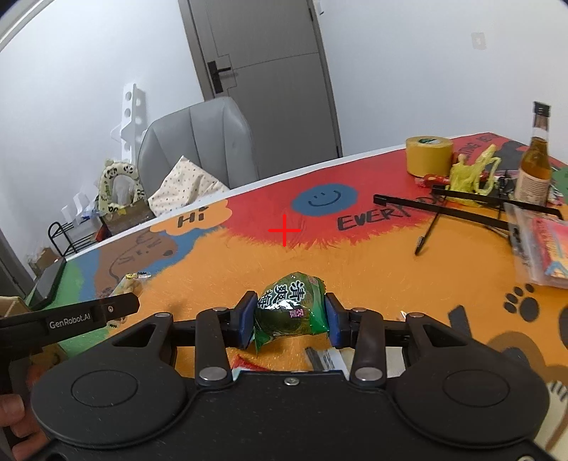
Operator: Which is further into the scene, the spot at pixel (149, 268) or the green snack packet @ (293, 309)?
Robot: The spot at pixel (149, 268).
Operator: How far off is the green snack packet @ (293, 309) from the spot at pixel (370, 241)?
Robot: About 0.184 metres.
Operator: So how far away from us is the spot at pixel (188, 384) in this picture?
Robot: About 0.052 metres.
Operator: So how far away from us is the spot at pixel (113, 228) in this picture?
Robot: About 1.525 metres.
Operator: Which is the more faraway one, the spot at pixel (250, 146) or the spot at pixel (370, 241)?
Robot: The spot at pixel (250, 146).
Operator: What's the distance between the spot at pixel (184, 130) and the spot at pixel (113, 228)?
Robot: About 1.073 metres.
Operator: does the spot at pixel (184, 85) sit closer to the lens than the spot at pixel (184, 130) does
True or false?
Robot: False.
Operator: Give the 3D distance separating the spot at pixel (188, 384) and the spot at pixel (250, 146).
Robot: About 0.876 metres.
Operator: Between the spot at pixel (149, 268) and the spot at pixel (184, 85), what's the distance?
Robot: About 1.638 metres.
